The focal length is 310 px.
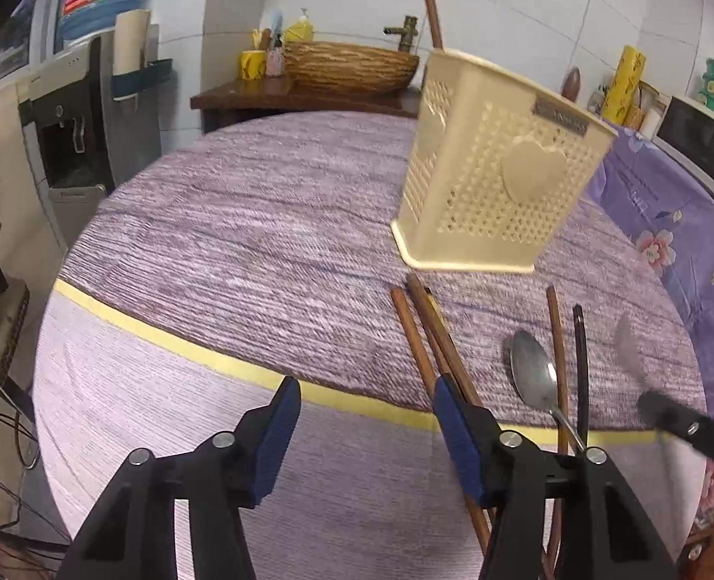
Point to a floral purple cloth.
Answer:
[676, 227]

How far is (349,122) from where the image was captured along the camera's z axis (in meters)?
0.471

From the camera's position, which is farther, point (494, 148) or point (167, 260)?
point (167, 260)

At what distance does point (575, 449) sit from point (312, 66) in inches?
33.14

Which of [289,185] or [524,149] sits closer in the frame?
[524,149]

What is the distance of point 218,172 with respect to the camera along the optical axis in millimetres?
295

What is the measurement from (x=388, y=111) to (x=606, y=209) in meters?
0.730

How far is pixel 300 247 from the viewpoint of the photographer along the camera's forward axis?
22.5 cm

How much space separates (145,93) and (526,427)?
1032 millimetres

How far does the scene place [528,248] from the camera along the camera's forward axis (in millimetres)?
230

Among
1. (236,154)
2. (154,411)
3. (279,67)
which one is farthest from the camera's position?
(279,67)

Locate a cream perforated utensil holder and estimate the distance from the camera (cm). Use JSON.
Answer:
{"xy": [497, 168], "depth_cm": 16.7}

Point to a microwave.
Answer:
(706, 143)

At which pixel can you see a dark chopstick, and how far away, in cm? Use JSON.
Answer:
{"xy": [583, 362], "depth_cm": 18.2}

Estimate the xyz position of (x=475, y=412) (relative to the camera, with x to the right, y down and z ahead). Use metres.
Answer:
(0.038, 0.039, 0.087)

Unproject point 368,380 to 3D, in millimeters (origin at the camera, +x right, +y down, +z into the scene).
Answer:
(6, 49, 160)

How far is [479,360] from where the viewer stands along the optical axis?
0.178m

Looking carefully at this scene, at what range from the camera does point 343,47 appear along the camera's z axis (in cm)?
55.0

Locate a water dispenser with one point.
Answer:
(73, 133)

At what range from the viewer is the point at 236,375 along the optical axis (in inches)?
5.89

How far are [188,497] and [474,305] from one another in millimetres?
207

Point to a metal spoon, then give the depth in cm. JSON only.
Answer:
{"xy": [534, 367], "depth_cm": 16.6}

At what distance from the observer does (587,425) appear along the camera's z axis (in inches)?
5.75
